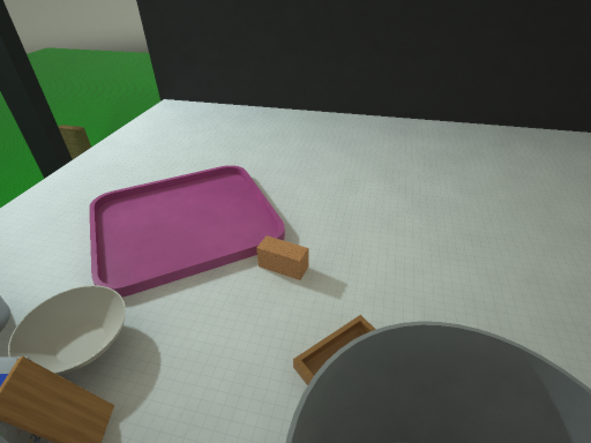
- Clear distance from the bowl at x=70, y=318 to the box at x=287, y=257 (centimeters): 17
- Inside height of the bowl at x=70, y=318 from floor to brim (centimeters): 3
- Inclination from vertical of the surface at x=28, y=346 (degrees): 42
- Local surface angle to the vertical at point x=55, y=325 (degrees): 50
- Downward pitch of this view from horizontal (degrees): 38
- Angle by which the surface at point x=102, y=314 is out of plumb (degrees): 51
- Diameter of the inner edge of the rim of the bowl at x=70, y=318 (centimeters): 11
